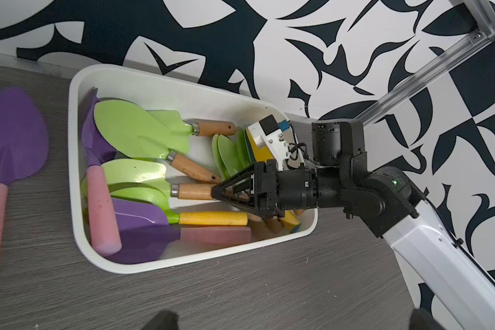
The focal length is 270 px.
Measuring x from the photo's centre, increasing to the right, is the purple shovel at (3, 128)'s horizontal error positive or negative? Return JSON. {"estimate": "negative"}
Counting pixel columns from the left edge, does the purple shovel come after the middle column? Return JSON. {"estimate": "no"}
